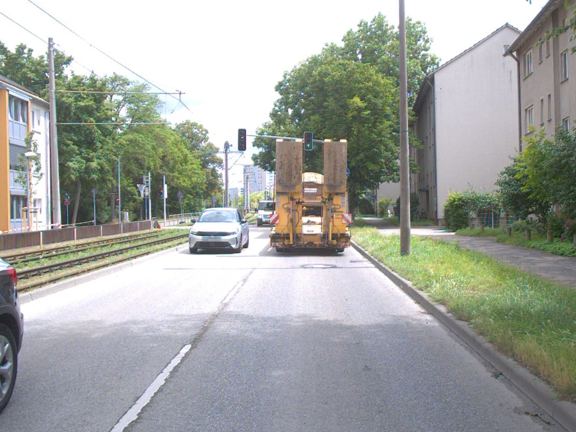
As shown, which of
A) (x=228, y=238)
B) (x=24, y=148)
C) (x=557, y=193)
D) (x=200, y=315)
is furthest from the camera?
(x=24, y=148)

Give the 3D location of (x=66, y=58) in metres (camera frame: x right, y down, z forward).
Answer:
(-15.04, -10.25, 44.56)

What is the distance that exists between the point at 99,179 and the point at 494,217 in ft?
87.5

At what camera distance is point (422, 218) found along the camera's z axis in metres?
50.9

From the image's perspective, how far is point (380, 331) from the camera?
26.2 feet

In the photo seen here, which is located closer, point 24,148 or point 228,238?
point 228,238

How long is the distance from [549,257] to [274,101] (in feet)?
131

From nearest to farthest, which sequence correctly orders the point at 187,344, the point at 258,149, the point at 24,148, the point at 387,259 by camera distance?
the point at 187,344 → the point at 387,259 → the point at 24,148 → the point at 258,149

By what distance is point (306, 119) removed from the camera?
47909 mm

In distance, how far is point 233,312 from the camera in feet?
30.7

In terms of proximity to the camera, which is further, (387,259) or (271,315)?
(387,259)

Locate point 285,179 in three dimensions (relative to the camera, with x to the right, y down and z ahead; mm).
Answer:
(-78, -1069, 19599)

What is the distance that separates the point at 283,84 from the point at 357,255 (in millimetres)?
32596

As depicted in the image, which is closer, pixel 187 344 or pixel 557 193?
pixel 187 344

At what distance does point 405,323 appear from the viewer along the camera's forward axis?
8.43 metres

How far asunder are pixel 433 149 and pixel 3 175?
87.9 ft

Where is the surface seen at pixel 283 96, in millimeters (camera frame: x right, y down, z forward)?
(-395, -9392, 53147)

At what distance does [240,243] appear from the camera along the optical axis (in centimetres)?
2155

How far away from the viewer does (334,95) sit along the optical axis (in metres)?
40.4

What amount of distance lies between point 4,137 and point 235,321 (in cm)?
3115

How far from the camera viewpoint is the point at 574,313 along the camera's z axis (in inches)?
283

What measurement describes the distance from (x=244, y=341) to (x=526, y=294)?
4.23 m

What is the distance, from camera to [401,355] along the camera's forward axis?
664 centimetres
